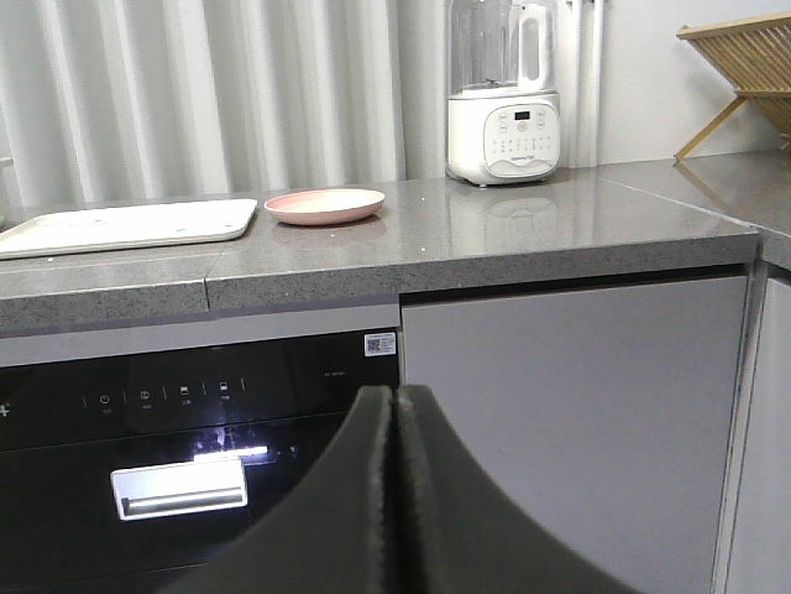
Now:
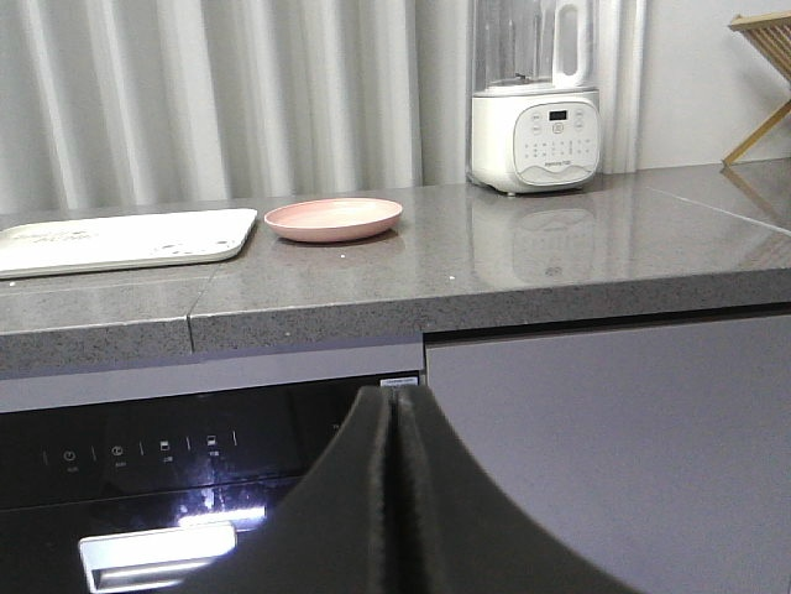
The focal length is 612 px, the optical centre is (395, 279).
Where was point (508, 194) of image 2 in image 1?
[480, 186]
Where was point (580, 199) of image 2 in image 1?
[543, 190]
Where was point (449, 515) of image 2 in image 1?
on the gripper
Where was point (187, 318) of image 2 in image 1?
[204, 281]
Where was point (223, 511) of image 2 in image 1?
[232, 448]
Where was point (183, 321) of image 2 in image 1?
[201, 283]
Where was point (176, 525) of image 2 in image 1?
[193, 459]
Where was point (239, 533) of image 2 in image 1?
[246, 467]
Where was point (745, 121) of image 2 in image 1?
[695, 121]
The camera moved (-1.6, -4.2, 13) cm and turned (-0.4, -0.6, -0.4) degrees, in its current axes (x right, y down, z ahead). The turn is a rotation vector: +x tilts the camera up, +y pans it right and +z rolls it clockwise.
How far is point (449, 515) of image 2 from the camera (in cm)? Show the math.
In image 1: it moves with the camera, so can't triangulate
Depth: about 7.5 cm
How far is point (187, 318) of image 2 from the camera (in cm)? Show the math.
In image 1: (204, 281)
Lens distortion: small
Without the rotation = (204, 281) rotated by (0.4, 0.6, 0.4) degrees = (211, 275)
Disparity in y = 275 - 318 = -43 px
Pixels from centre = 275 - 279 = -4 px
Depth = (focal length * move down - pixels from centre * move ahead) / disparity = (612 * (-4.2) - (-4) * 13) / (-43) = (-2570.4 - (-52)) / (-43) = -2518.4 / (-43) = 58.6 cm
